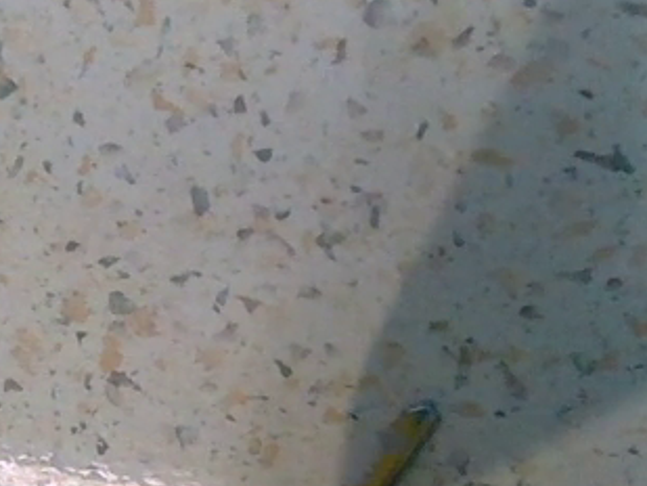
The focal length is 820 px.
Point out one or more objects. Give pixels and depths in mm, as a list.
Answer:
- key (382,472): 92 mm

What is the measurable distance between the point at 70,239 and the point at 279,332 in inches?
1.06

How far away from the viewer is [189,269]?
92mm

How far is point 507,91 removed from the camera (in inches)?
3.27

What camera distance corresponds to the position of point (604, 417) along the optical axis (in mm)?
87

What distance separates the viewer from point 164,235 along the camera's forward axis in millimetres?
92

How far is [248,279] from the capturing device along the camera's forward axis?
0.300 ft

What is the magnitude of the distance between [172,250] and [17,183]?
0.067ft

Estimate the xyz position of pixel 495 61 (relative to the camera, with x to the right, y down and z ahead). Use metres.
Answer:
(0.017, -0.018, 0.083)

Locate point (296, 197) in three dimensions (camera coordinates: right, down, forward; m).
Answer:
(-0.003, -0.005, 0.089)

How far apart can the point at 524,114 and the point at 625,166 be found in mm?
11

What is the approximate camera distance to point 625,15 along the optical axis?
0.263ft

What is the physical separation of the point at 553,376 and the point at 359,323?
0.069 feet

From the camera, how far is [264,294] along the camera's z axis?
91 millimetres

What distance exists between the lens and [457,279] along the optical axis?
0.286ft
